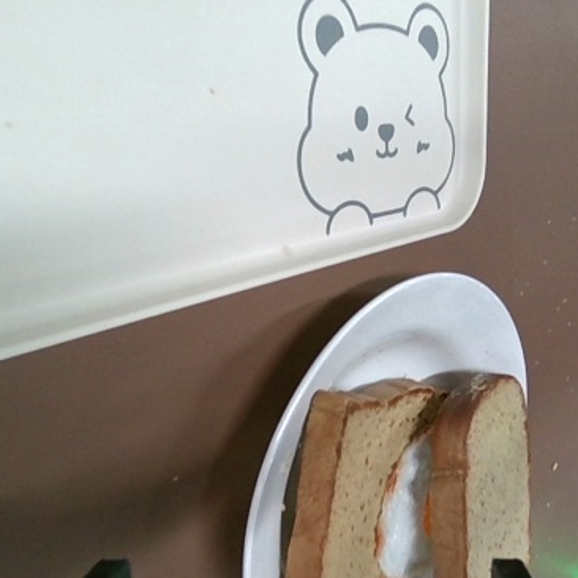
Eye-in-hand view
To tow the cream bear tray located at (x=87, y=146) further from the centre of the photo, which side of it should the rope be tied to, left or right?
left

If the robot kept only the left half of the image, would the part of the cream bear tray located at (x=87, y=146) still be visible?
yes

Would the plate located at (x=438, y=326) be cut away before the middle if you cropped the photo bit by bit from its right side?
yes

Suppose a sheet of paper hides the photo's right half. Would most of the plate located at (x=438, y=326) be hidden?
yes

